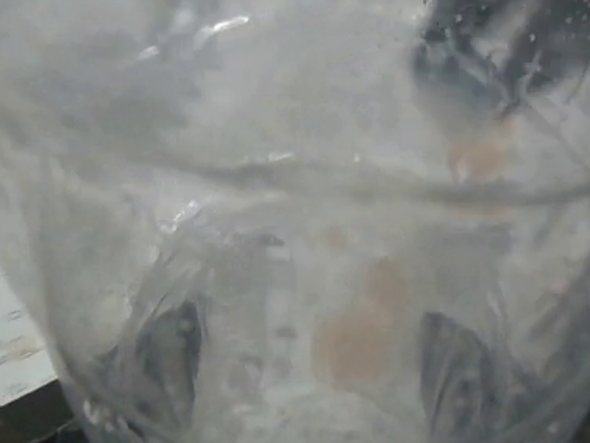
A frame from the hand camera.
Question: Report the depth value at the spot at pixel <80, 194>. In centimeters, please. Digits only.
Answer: 24.6

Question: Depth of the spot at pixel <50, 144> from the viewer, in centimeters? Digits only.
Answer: 25.5

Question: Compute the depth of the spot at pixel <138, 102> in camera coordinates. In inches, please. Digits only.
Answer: 10.3

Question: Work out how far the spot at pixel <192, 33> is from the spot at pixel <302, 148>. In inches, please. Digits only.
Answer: 2.9

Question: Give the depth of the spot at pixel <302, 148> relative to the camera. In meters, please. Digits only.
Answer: 0.253

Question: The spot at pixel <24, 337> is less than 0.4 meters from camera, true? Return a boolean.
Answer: True

